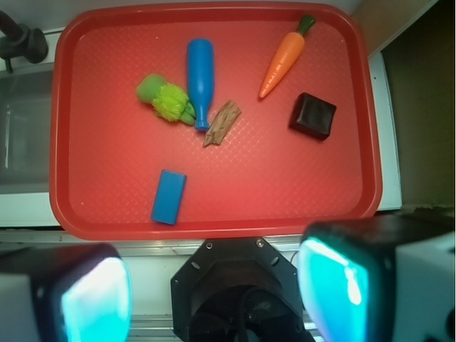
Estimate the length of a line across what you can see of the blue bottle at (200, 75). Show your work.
Physical size ≈ 10.9 cm
Edges: (200, 38), (200, 130)
Size in the image = 130 - 38 = 92 px
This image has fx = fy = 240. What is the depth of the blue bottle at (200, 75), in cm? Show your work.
Distance from the camera = focal length · physical size / size in the image = 240 · 10.9 / 92 = 28.4 cm
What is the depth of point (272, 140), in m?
0.287
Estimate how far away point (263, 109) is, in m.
0.289
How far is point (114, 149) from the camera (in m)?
0.281
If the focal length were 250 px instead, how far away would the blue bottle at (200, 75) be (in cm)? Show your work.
Distance from the camera = focal length · physical size / size in the image = 250 · 10.9 / 92 = 29.6 cm
